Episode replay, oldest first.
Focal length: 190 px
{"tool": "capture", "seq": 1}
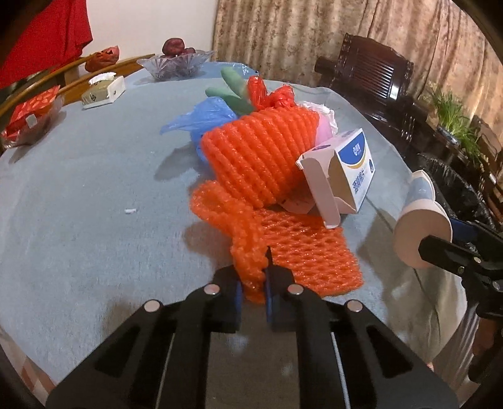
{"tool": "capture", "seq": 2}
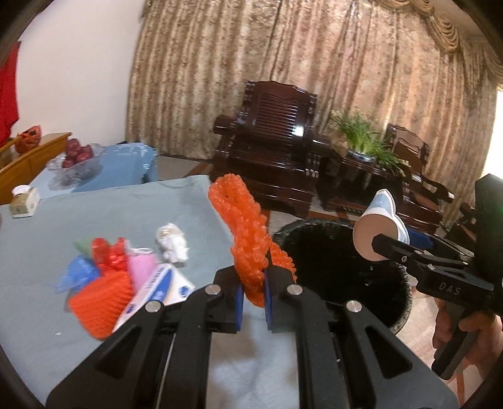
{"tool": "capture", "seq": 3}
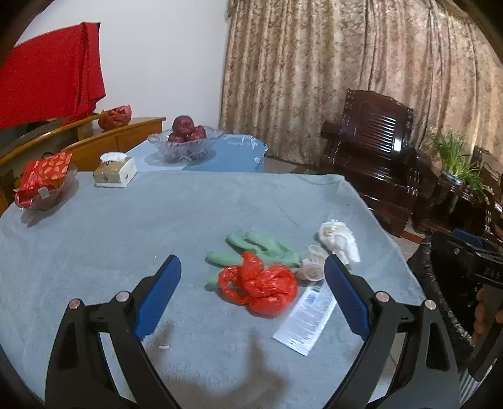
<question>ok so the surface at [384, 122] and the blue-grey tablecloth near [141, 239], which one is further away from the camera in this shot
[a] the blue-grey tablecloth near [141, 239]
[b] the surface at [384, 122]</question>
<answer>[b] the surface at [384, 122]</answer>
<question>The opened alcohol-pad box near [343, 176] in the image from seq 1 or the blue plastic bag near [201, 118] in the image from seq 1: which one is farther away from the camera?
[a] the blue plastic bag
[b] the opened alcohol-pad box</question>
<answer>[a] the blue plastic bag</answer>
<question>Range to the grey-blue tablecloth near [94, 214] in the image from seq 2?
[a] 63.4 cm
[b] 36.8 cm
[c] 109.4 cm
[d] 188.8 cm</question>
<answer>[b] 36.8 cm</answer>
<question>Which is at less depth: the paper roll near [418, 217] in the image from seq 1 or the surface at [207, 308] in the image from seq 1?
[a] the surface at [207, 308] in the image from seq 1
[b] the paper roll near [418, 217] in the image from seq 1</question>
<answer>[a] the surface at [207, 308] in the image from seq 1</answer>
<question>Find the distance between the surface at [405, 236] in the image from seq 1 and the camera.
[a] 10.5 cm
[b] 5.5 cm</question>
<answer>[a] 10.5 cm</answer>
